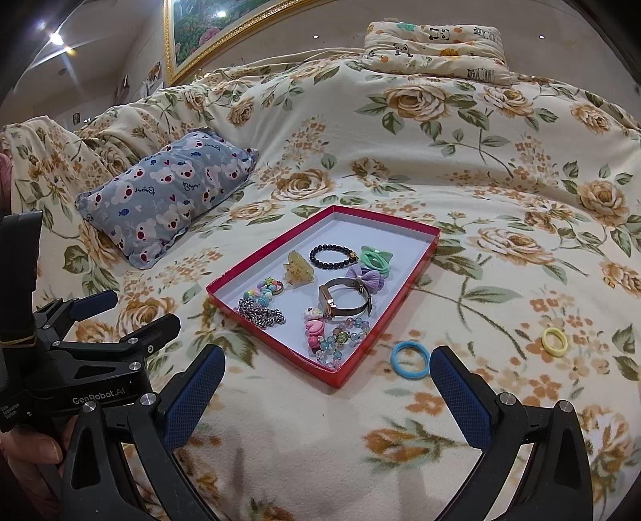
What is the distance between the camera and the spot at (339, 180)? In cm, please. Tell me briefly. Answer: The range from the camera to the spot at (339, 180) is 62.9cm.
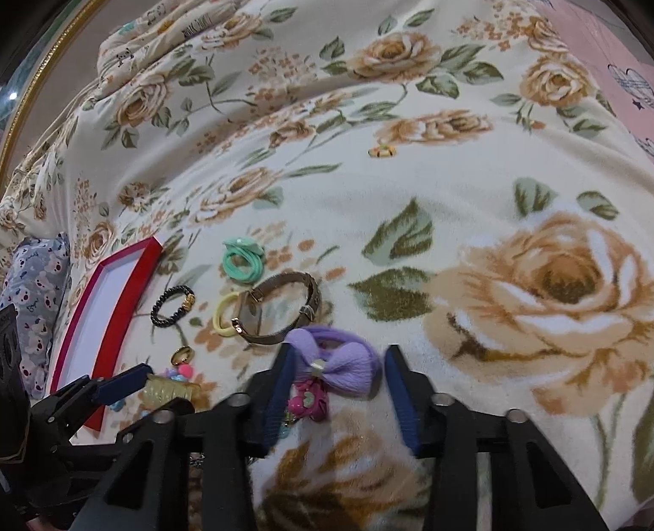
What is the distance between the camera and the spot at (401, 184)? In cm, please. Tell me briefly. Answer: The range from the camera to the spot at (401, 184) is 21.9cm.
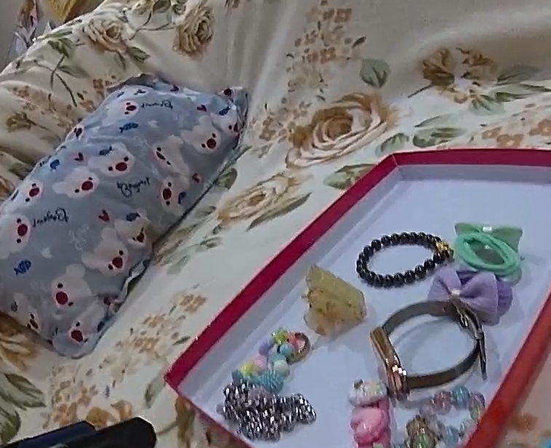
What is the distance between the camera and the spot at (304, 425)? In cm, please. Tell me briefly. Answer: The range from the camera to the spot at (304, 425) is 22.4cm.
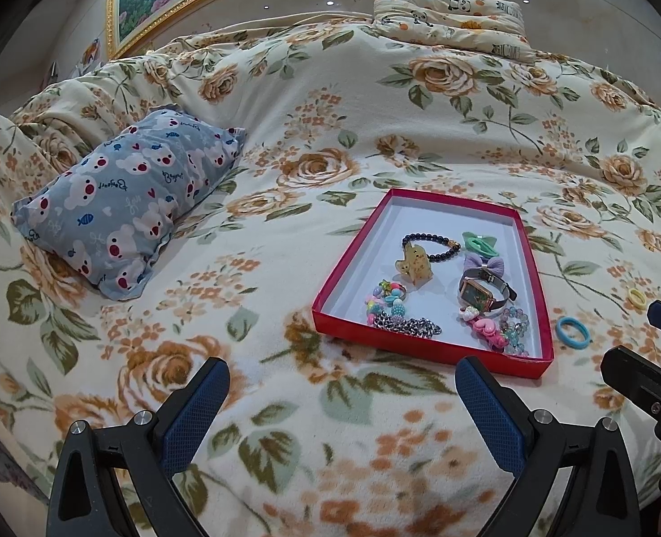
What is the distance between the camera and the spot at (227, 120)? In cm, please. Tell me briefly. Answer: The range from the camera to the spot at (227, 120) is 67.5cm.
